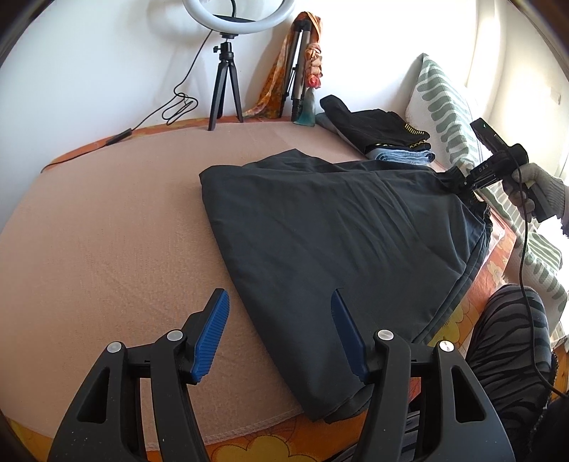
Query: Estimate the distance between the camera and point (186,174). Roughly is fine.
Result: 28 cm
Query: Estimate depth: the small tripod at pixel (225,55). Roughly is fine.
Result: 34 cm
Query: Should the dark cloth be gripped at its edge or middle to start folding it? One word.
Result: Edge
Query: does the point at pixel (107,231) sit closer to the lens than the point at pixel (274,78) does
Answer yes or no.
Result: Yes
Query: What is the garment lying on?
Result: It is lying on a wide, flat surface with a plain pinkish-tan cover, like a bed.
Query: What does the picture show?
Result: A dark grey garment is spread out in front of black gripper fingers with blue tips, with folded clothes, tripods and a ring light behind it and a gloved hand holding a black device at the right.
Query: What is the distance between the camera and point (251,252)? Roughly is fine.
Result: 19 cm
